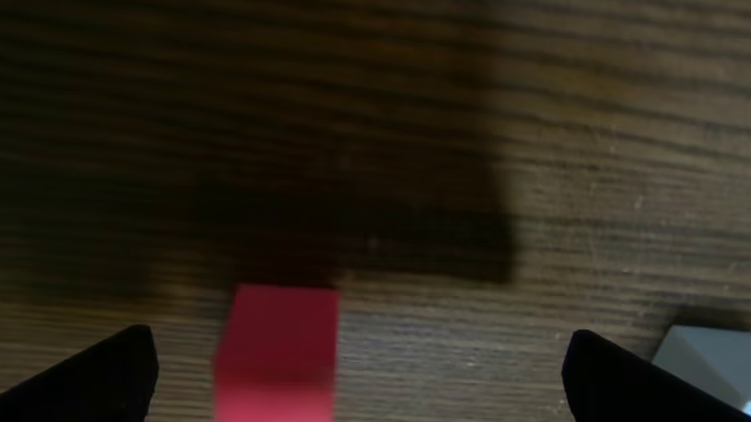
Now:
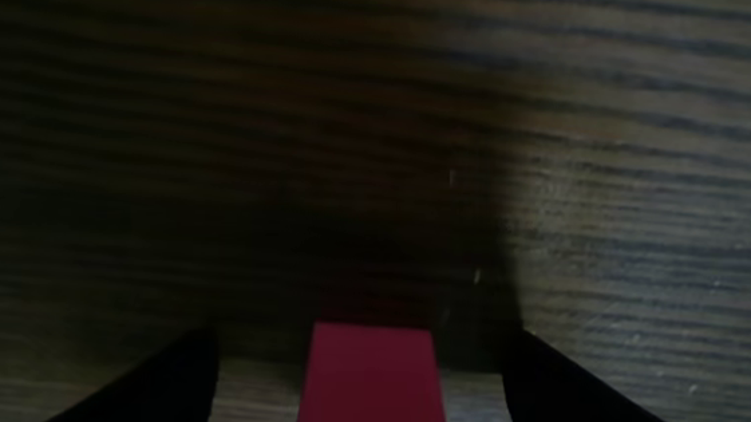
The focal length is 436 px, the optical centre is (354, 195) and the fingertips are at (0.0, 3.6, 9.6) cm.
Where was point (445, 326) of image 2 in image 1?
[351, 283]
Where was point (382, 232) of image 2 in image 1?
[292, 205]
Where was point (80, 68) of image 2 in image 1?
[29, 67]
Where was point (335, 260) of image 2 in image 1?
[254, 228]
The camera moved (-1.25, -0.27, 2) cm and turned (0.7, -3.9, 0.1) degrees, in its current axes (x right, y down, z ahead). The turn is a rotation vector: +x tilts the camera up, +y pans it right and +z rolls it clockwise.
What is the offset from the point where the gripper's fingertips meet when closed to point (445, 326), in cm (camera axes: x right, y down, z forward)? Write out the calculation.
In image 1: (351, 283)
Lens distortion: small
Without the rotation = (351, 283) rotated by (-0.7, 3.9, -0.1) degrees = (381, 289)
Disparity in x = 381 - 445 = -64 px
Pixels from centre = 381 - 354 = 27 px
Depth = (focal length * move right - pixels from centre * move ahead) / disparity = (436 * (-1.25) - 27 * 2) / (-64) = (-545 - 54) / (-64) = -599 / (-64) = 9.4 cm
Right of the camera = (x - centre x) * depth / focal length = (445 - 354) * 9.4 / 436 = 2.0 cm
Down from the camera = (y - centre y) * depth / focal length = (326 - 195) * 9.4 / 436 = 2.8 cm
Offset = (right, down, depth) - fingertips = (2.0, 2.8, 9.4) - (0.0, 3.6, 9.6) = (2.0, -0.8, -0.2) cm
If I closed now, would that point be between the fingertips? yes
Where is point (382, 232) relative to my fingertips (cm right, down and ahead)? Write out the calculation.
In image 1: (292, 205)
Lens distortion: small
Without the rotation = (292, 205) rotated by (-0.7, 3.9, -0.1) degrees = (322, 210)
Disparity in x = 322 - 382 = -60 px
Pixels from centre = 322 - 354 = -32 px
Depth = (focal length * move right - pixels from centre * move ahead) / disparity = (436 * (-1.25) - (-32) * 2) / (-60) = (-545 - (-64)) / (-60) = -481 / (-60) = 8.0 cm
Right of the camera = (x - centre x) * depth / focal length = (382 - 354) * 8.0 / 436 = 0.5 cm
Down from the camera = (y - centre y) * depth / focal length = (232 - 195) * 8.0 / 436 = 0.7 cm
Offset = (right, down, depth) - fingertips = (0.5, 0.7, 8.0) - (0.0, 3.6, 9.6) = (0.5, -2.9, -1.6) cm
If I closed now, would that point be between the fingertips? no
